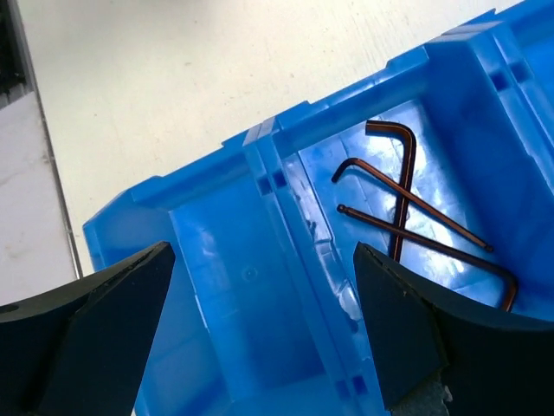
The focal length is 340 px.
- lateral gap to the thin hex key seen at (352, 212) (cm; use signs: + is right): +7.0
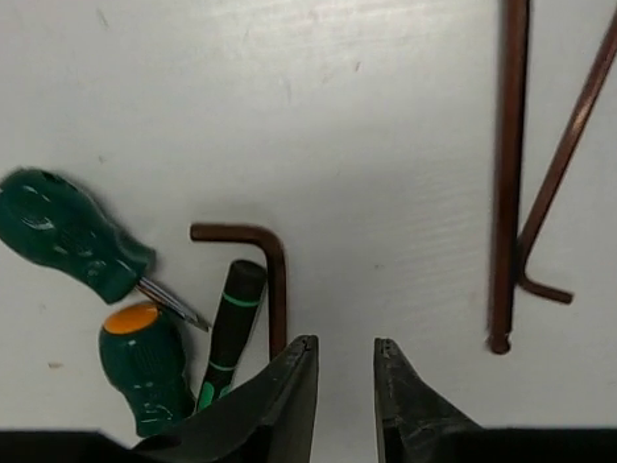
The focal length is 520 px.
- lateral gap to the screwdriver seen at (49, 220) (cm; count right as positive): -11.3
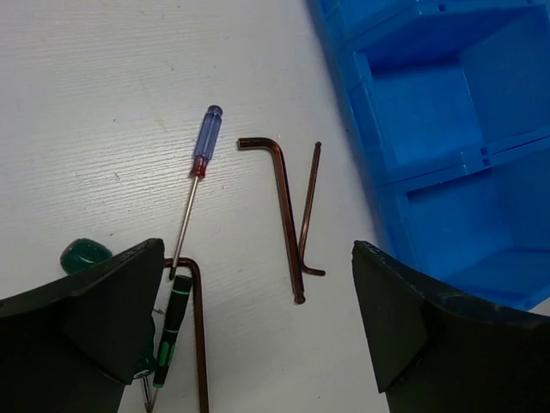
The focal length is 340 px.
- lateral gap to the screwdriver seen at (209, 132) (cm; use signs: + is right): -5.4
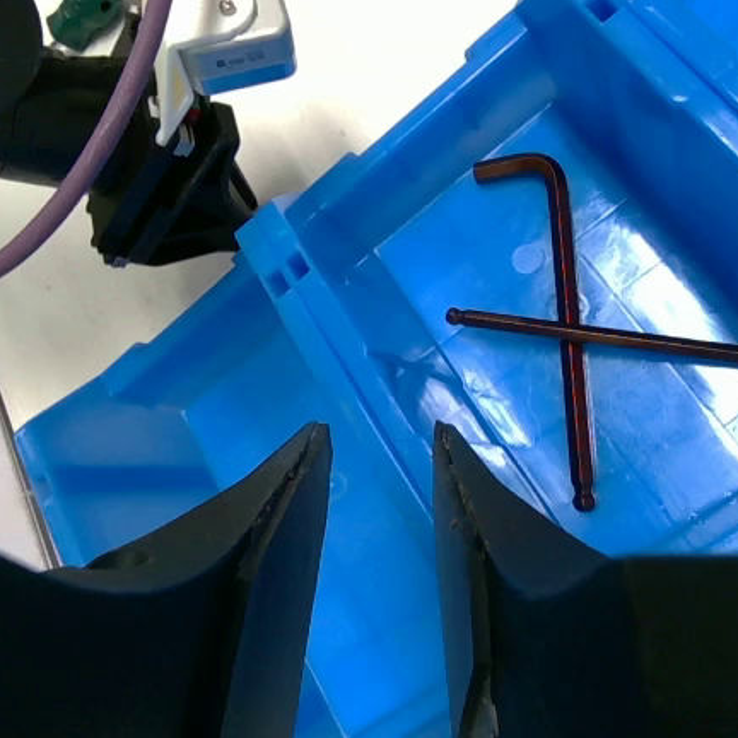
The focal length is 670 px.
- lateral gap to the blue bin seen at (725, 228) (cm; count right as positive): +12.4
